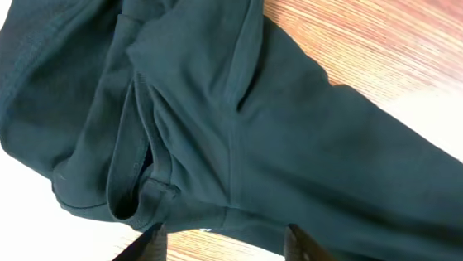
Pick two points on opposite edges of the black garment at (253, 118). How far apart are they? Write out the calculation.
Physical size ≈ 17.7 cm
Edges: (226, 234), (276, 25)
Size in pixels = √((276 − 226)² + (234 − 25)²) = 215 px
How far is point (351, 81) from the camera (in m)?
0.22
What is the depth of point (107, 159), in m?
0.21
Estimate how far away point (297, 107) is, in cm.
21.7
